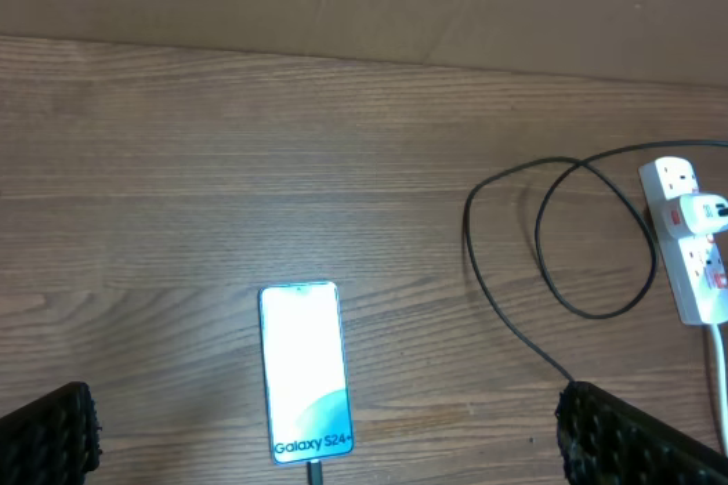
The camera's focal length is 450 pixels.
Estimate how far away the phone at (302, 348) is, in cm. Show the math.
Physical span: about 15.7 cm
Endpoints: (296, 283), (314, 458)
Span in pixels = sqrt((314 - 296)^2 + (458 - 283)^2) = 176 px
Depth = focal length * physical span / span in pixels = 450 * 15.7 / 176 = 40.1 cm
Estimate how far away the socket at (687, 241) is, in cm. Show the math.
Physical span: about 5.8 cm
Endpoints: (661, 249), (710, 235)
Span in pixels = sqrt((710 - 661)^2 + (249 - 235)^2) = 51 px
Depth = focal length * physical span / span in pixels = 450 * 5.8 / 51 = 51.2 cm
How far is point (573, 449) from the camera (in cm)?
8.6
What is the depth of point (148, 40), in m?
0.46
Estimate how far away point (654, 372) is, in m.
0.51
